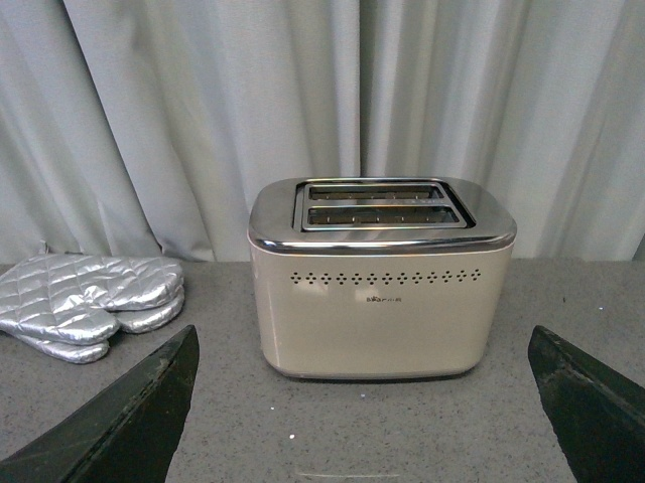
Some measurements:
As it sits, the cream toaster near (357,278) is 184 mm tall.
